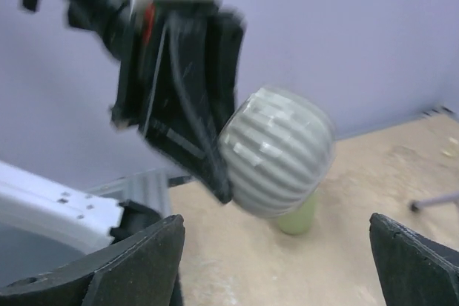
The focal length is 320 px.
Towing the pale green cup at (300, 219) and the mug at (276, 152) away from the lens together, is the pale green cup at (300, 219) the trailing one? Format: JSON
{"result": "no"}
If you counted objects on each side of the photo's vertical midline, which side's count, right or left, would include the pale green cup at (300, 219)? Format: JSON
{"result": "right"}
